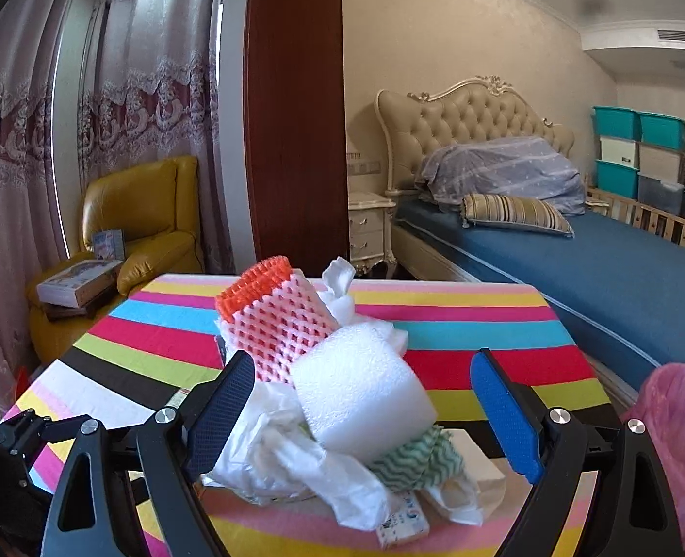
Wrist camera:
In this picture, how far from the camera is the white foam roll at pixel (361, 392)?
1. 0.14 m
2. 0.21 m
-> 1. 0.14 m
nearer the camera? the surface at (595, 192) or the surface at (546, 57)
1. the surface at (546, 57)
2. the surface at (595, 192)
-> 1. the surface at (546, 57)
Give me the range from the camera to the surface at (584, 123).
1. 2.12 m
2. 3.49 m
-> 1. 2.12 m
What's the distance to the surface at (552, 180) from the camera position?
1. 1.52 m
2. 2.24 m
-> 1. 1.52 m
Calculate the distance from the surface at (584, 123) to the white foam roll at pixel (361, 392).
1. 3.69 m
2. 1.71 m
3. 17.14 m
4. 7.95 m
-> 1. 3.69 m
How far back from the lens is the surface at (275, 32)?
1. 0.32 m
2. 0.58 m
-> 2. 0.58 m
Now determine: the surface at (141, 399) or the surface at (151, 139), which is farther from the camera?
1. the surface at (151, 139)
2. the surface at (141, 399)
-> 1. the surface at (151, 139)
